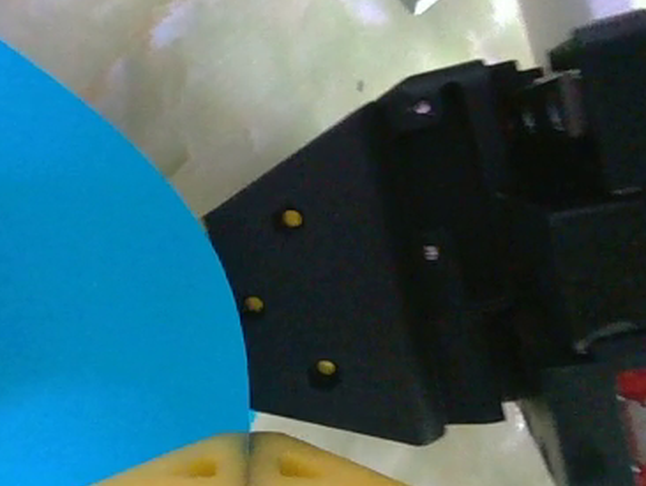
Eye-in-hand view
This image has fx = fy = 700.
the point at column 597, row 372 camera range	3.8 inches
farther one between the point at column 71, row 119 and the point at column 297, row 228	the point at column 297, row 228
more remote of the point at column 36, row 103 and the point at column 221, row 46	the point at column 221, row 46
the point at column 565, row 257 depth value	3.7 inches
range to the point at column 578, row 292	3.7 inches
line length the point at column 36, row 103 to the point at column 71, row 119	0.2 inches
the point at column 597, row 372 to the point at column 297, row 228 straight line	2.0 inches
